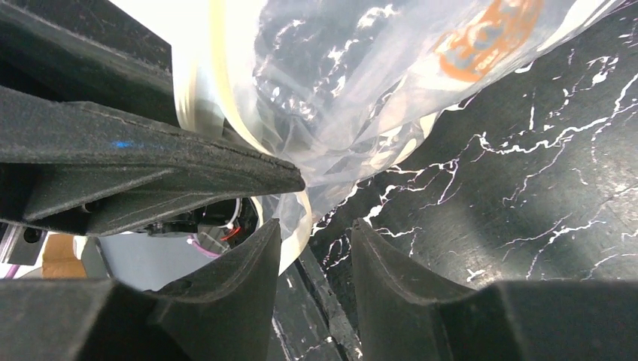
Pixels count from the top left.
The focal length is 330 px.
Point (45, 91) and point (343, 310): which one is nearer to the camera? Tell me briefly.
Between point (45, 91) and point (343, 310), the one that comes first in depth is point (45, 91).
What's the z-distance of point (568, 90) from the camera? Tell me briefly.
The range from the camera to point (568, 90) is 22.9 centimeters.
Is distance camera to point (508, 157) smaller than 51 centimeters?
yes
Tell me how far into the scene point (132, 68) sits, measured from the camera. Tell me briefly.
The depth of point (132, 68) is 7.9 centimeters.
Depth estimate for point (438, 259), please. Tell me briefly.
The distance between the lens and point (438, 259) is 27.6 centimeters.
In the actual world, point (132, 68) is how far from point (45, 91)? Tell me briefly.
The straight-line distance between point (132, 68) and point (45, 91) is 3.5 centimeters.
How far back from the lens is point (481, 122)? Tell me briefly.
The camera is separated from point (481, 122) by 26.3 centimeters.
